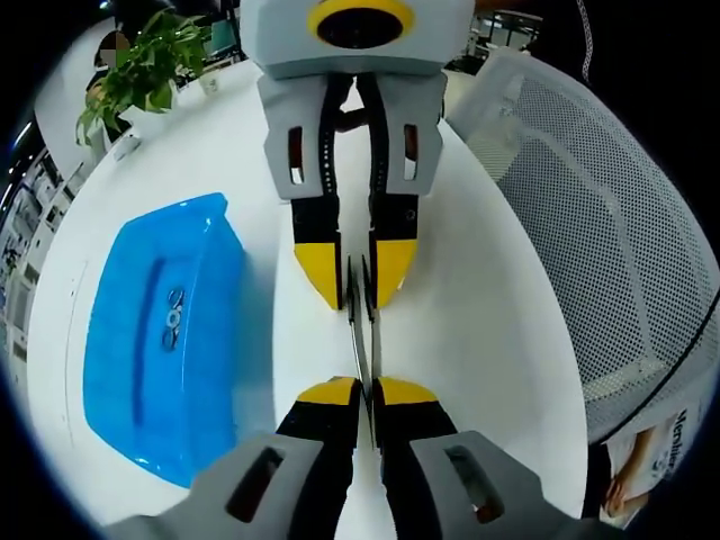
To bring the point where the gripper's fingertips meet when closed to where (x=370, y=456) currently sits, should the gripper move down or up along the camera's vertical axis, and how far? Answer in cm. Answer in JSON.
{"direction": "down", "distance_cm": 4.2}

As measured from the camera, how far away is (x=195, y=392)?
0.079 metres

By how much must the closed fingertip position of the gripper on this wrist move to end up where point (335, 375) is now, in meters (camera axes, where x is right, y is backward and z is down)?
(-0.019, -0.009, 0.000)

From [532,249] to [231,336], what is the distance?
0.243m

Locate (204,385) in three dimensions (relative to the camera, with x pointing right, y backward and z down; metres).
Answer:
(-0.079, -0.088, 0.057)

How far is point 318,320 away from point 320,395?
58mm

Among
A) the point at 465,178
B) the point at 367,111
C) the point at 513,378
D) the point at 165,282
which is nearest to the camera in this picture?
the point at 367,111

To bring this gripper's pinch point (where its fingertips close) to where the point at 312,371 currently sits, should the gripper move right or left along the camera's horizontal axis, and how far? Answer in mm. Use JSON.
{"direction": "left", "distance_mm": 33}

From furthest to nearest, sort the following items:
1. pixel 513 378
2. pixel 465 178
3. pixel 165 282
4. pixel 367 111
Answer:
pixel 465 178 → pixel 165 282 → pixel 513 378 → pixel 367 111

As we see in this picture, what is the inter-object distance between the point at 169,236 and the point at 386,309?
17.5 cm

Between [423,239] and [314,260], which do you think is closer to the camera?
[314,260]

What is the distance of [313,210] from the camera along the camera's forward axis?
10.6 centimetres

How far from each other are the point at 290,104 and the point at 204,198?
0.287ft

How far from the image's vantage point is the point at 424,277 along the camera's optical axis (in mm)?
156

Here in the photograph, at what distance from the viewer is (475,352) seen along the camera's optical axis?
0.130 m

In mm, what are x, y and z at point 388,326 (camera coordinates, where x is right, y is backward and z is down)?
(15, -140, 33)

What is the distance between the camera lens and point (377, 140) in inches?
3.83

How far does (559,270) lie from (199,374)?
1.012 ft

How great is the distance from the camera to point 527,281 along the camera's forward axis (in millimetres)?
154

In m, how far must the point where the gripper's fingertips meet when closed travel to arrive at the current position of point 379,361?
0.016

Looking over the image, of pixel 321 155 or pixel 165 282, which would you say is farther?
pixel 165 282

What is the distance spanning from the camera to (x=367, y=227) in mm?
177

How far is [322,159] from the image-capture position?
98mm

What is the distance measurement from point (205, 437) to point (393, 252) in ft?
0.440

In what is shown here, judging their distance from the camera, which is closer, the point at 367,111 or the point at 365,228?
the point at 367,111

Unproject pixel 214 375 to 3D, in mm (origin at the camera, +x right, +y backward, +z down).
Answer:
(-80, -100, 56)

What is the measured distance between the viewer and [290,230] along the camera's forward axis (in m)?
0.176
